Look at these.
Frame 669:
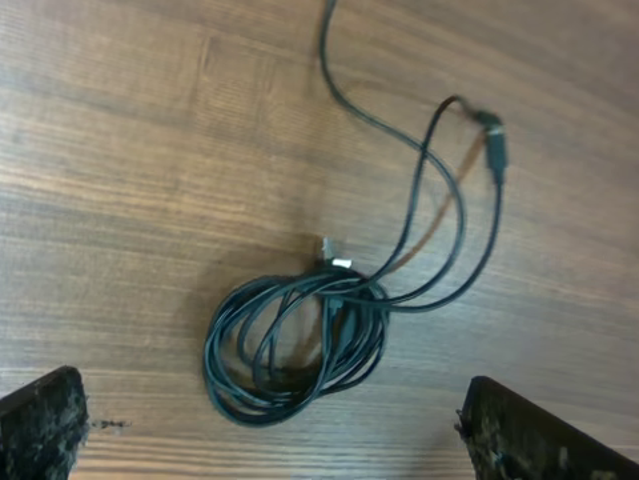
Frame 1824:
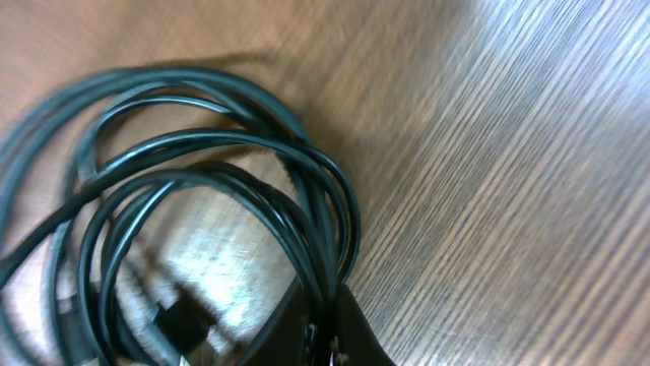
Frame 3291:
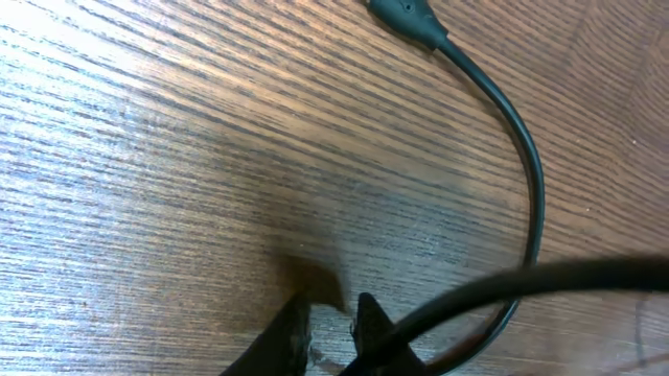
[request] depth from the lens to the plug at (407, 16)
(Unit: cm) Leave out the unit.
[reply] 8.8
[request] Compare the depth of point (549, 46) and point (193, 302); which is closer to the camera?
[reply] point (193, 302)
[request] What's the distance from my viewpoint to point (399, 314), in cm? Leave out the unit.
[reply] 11.0
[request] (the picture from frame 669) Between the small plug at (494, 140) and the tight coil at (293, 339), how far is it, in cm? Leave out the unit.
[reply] 18.4
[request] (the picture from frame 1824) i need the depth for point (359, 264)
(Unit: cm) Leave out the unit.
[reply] 11.5
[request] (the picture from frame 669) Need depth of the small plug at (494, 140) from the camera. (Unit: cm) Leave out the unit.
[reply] 29.4
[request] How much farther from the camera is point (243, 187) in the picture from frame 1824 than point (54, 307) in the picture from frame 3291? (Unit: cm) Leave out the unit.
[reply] 2.9
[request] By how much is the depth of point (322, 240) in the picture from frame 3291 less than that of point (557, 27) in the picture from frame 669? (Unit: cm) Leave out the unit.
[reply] 21.3
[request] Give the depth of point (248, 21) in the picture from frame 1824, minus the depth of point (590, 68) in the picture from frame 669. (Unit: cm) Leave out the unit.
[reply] -21.4
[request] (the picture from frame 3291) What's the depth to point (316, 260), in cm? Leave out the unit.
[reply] 9.7
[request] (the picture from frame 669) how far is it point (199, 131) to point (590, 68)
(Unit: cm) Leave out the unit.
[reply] 28.6
